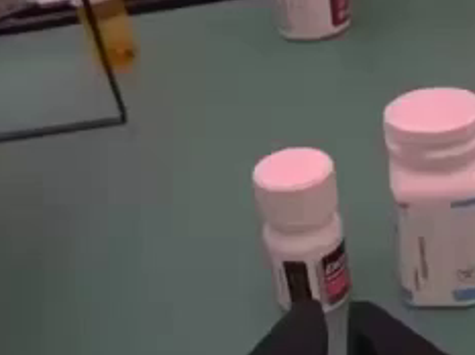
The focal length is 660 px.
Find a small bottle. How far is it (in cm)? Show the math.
Position in the image: (437, 119)
Opposite edges: (435, 88), (439, 304)
Size in the image = sqrt((439 - 435)^2 + (304 - 88)^2) = 216 px
Physical size ≈ 8.6 cm
Distance = focal length * physical size / size in the image = 660 * 8.6 / 216 = 26.3 cm
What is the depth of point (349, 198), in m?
0.345
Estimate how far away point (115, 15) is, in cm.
58.3
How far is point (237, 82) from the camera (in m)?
0.511
